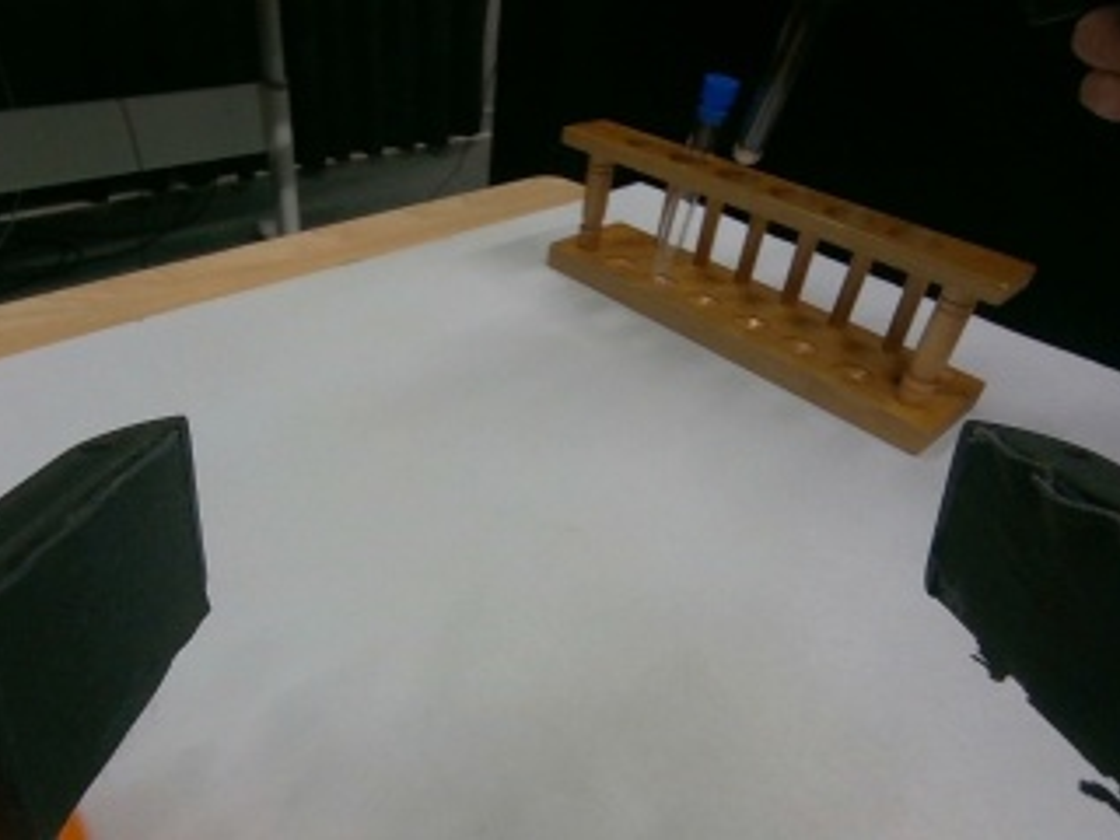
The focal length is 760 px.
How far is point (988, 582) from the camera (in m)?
0.078
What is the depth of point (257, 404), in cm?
34.4
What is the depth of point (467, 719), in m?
0.226
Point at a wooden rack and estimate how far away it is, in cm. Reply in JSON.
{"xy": [887, 383], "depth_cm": 36.7}
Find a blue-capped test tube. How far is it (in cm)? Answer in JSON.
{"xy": [719, 92], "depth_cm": 37.2}
